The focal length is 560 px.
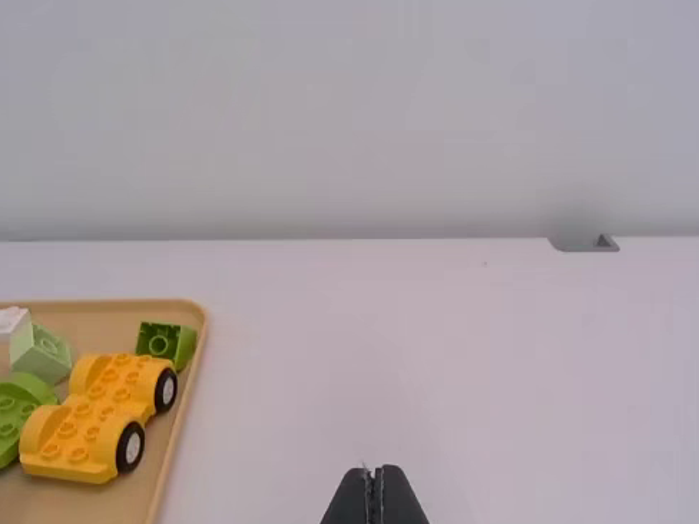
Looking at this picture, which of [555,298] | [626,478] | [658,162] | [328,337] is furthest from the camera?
[658,162]

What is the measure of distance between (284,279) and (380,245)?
10.9 centimetres

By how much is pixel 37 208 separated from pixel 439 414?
1.518 feet

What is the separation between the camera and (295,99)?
1.742ft

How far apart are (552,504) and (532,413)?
7.0 centimetres

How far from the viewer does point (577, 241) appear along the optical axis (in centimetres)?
60.9

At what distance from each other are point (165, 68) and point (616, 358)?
1.484 ft

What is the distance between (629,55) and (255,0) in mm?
339

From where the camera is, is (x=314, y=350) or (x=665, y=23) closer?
(x=314, y=350)

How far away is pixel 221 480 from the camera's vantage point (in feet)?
1.031

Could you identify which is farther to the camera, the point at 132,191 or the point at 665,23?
the point at 132,191

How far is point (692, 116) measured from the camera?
21.44 inches

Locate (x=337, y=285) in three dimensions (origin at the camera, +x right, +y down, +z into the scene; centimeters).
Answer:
(-1.1, 2.1, 49.5)

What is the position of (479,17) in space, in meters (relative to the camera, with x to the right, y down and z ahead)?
(0.114, -0.213, 0.498)

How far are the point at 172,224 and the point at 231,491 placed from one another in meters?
0.350

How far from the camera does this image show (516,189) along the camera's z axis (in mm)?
579

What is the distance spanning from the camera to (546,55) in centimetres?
51.4

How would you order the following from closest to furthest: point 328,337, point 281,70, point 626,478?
point 626,478, point 328,337, point 281,70

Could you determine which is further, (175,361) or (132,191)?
(132,191)

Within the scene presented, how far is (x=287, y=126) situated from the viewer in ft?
1.782

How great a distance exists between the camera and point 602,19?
50.0 centimetres

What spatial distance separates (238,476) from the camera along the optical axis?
1.040 feet

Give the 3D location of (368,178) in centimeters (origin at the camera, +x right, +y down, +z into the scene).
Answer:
(2.0, -8.4, 57.0)
